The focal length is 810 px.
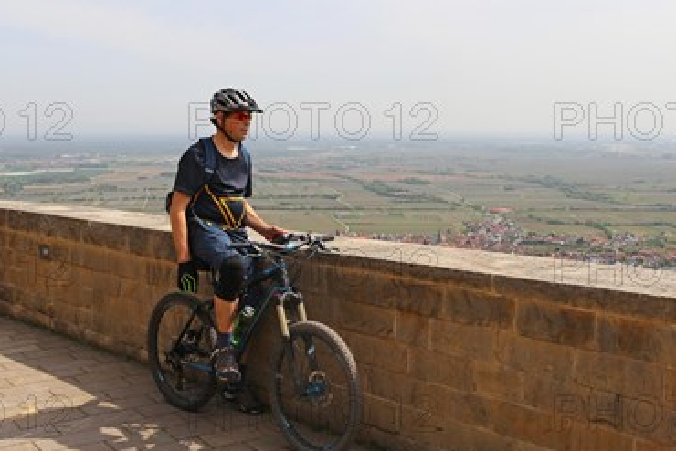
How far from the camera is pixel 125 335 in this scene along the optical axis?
6.43m

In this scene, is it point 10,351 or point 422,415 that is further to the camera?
point 10,351

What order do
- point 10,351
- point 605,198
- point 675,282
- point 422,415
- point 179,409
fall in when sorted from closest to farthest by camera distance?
point 675,282 < point 422,415 < point 179,409 < point 10,351 < point 605,198

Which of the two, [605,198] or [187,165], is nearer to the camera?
[187,165]

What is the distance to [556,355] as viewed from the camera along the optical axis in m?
3.69

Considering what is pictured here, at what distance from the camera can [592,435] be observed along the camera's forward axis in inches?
141

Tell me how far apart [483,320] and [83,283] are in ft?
13.1

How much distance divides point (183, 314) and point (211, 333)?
33 centimetres

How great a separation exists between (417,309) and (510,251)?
0.86m

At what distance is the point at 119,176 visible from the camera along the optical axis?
51190 mm

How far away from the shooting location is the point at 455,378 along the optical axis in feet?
13.6

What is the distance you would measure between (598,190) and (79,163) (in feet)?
150

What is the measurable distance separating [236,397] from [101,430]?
813 mm

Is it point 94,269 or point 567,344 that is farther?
point 94,269

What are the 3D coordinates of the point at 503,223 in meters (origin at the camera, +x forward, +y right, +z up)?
(38.85, 8.01, 0.09)

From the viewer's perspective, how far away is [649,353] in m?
3.36

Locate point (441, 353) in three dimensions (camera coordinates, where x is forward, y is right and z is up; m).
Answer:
(4.20, 0.53, -0.66)

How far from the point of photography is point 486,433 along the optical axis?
13.2 feet

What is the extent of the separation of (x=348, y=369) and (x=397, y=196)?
49807 millimetres

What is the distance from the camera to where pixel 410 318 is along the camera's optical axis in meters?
4.33

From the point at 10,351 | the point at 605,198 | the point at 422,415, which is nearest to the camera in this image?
the point at 422,415

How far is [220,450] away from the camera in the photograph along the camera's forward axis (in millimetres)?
4573

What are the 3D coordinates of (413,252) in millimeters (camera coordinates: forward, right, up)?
(4613, 434, -156)
